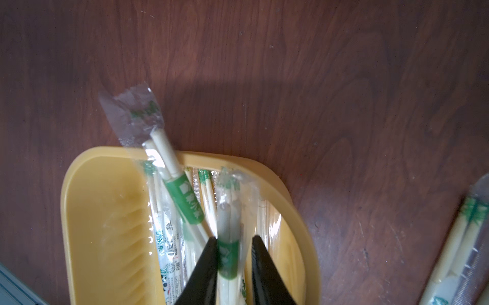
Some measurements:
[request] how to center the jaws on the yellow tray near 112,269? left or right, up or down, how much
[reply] left 4.2 inches, then down 2.4 inches
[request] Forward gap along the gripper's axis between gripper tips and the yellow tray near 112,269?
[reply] 1.0 inches
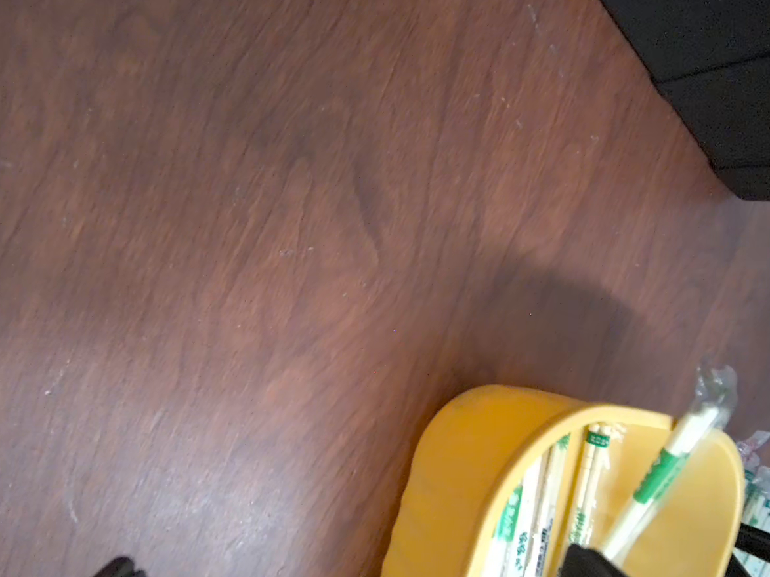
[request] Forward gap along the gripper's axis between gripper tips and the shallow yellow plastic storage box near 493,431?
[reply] 2.6 inches
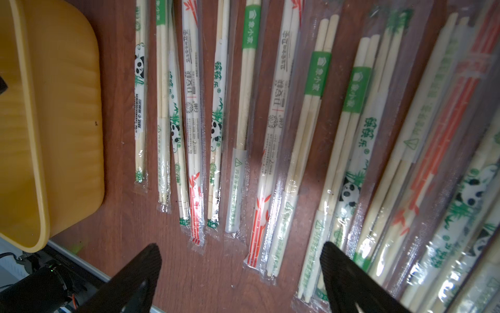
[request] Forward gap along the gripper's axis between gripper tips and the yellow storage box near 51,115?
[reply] 3.4 inches
